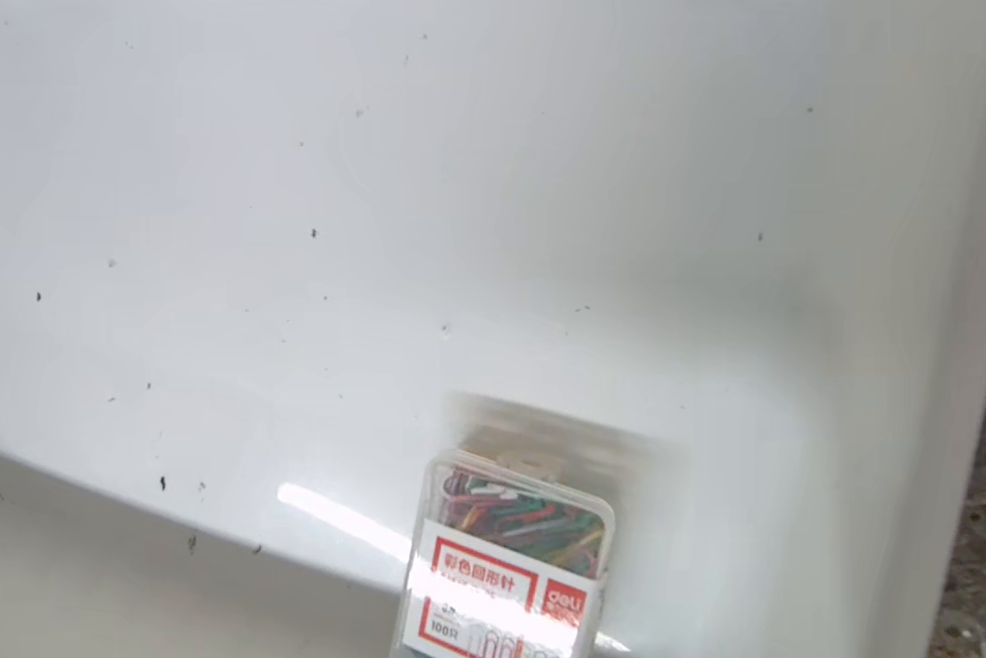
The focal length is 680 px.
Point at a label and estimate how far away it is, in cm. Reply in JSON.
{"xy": [492, 618], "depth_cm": 17.9}
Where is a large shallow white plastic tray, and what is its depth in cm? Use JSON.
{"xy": [257, 113], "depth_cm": 21.9}
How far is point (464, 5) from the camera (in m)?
0.194
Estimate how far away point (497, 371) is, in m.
0.198
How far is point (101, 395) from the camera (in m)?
0.250
